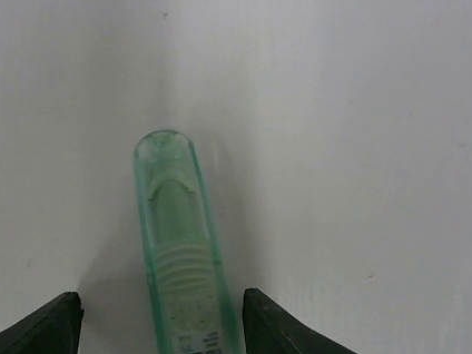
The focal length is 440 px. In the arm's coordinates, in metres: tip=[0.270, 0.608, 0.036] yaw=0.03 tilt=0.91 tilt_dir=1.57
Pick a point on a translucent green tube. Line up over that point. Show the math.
Translucent green tube: pixel (180, 263)
Spot straight below the gripper: (161, 300)
Gap right in the image ≈ 0.006 m
Gap up in the image ≈ 0.013 m
Image right, in the arm's axes = (cos(yaw), sin(yaw)) = (cos(0.03), sin(0.03)) = (1.000, 0.030)
Image up, in the arm's axes = (-sin(yaw), cos(yaw)) = (-0.030, 1.000)
Move = gap right * image right + gap up * image up = 0.006 * (1.000, 0.030) + 0.013 * (-0.030, 1.000) = (0.006, 0.013) m
Goal = tip + move = (0.270, 0.608) + (0.006, 0.013) = (0.276, 0.621) m
Length of the move = sqrt(0.006^2 + 0.013^2) = 0.014 m
Lined up to begin with (within 0.02 m)? 0.014 < 0.02, so yes
